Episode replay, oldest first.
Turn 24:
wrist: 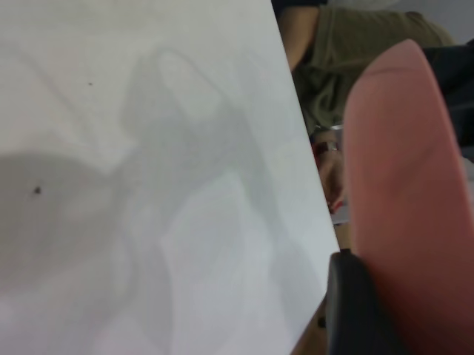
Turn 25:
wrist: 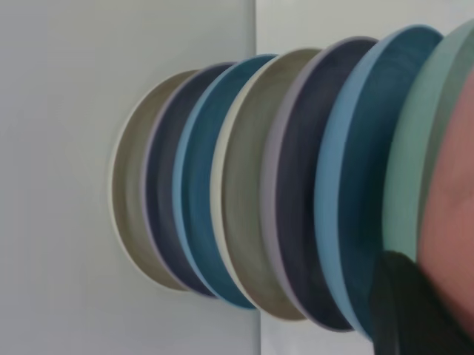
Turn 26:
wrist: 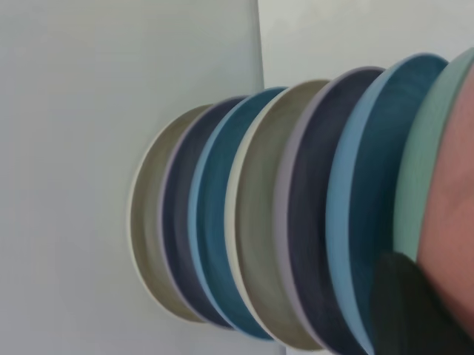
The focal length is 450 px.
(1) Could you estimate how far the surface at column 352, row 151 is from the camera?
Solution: 0.222 m
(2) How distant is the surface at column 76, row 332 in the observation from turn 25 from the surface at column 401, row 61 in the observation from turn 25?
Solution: 0.314 m
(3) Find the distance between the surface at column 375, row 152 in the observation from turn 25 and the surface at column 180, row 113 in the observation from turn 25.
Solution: 0.150 m
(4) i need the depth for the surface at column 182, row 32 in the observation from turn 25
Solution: 0.423 m
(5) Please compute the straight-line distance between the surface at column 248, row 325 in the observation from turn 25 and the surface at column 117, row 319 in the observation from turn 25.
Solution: 0.166 m
